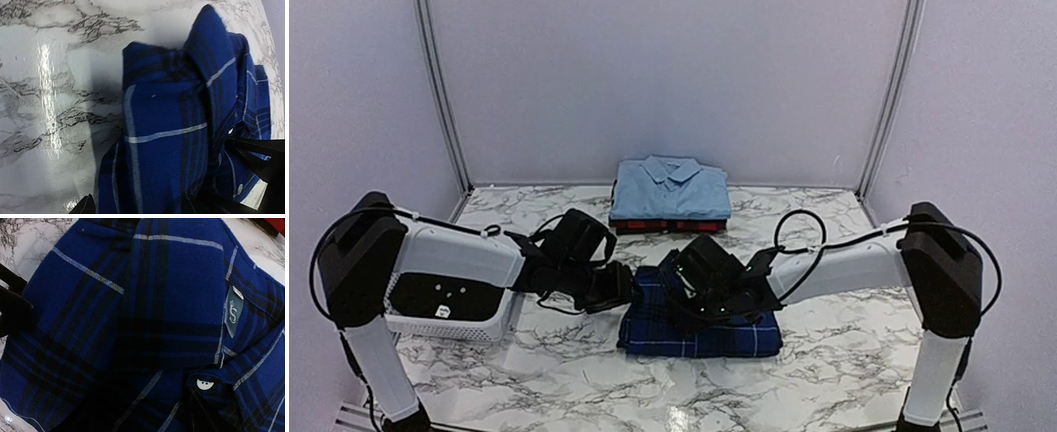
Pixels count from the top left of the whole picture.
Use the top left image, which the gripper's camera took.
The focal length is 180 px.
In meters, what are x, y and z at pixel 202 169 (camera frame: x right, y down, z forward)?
(0.042, 0.043, 0.115)

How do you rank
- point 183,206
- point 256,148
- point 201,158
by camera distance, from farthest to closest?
point 256,148 > point 201,158 > point 183,206

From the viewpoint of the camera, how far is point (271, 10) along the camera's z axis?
0.482 m

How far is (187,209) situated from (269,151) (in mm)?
121

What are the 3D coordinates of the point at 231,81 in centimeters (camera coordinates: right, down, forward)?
(7.0, -2.0, 12.8)

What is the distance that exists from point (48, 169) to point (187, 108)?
0.327 feet

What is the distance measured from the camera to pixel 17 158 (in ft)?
0.308

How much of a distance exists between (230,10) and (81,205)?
362mm

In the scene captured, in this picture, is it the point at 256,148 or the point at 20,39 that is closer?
the point at 20,39

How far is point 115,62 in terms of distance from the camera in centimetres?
13.9

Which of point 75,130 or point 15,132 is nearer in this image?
point 15,132

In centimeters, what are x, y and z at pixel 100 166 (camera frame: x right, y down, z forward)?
(-3.2, 4.5, 12.7)

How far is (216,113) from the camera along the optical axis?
0.117 m

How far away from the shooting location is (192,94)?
0.107 metres

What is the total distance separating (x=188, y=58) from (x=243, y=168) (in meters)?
0.146

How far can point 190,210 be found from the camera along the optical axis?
0.076 meters

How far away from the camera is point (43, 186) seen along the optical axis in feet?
0.335

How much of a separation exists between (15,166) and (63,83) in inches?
2.60

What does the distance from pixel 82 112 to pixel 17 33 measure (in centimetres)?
7.5

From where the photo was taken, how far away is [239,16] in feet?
0.979

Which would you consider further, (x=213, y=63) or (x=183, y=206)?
(x=213, y=63)

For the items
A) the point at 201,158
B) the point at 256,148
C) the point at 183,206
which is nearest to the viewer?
the point at 183,206

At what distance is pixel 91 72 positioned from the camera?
12.8cm
